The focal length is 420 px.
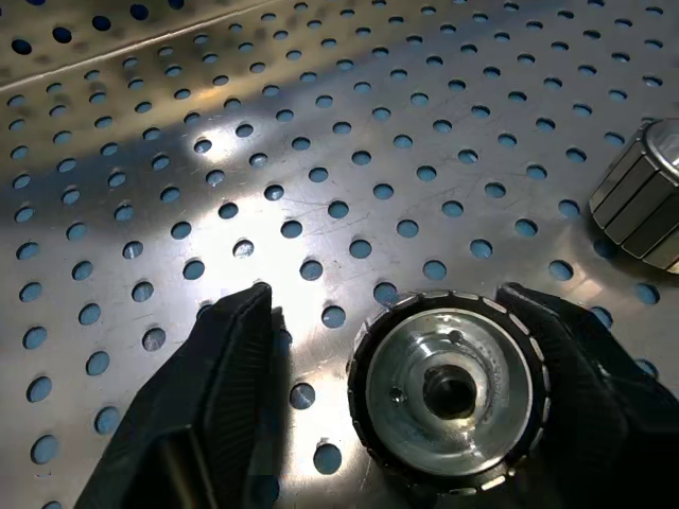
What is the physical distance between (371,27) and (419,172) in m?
0.078

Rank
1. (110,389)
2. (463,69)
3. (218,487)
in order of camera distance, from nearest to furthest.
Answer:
(218,487), (110,389), (463,69)

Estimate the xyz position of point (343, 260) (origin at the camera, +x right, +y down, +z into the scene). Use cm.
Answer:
(0.2, 0.2, 11.5)

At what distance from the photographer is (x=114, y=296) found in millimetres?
112

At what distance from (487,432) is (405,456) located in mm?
16

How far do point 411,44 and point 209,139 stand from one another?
8.9cm

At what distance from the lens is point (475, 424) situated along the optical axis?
0.253ft

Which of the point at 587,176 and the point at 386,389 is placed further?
the point at 587,176

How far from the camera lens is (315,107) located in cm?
14.6

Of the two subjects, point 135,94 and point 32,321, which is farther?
point 135,94

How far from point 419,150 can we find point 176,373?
0.325 ft

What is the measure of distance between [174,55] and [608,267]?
0.562ft

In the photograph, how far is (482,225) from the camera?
0.386 ft

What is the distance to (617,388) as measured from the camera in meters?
0.064

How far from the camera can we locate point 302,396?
0.097m

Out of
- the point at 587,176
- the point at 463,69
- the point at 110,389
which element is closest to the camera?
the point at 110,389

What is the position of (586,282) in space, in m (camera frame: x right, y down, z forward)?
(0.066, 0.007, 0.109)

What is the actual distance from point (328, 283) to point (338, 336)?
1.5 cm

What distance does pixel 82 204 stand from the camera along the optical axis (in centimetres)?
13.1

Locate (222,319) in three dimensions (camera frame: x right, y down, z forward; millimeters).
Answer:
(-23, 13, 85)

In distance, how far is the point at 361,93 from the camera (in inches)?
5.82

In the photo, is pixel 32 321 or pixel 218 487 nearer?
pixel 218 487

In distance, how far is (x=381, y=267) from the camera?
4.46 inches
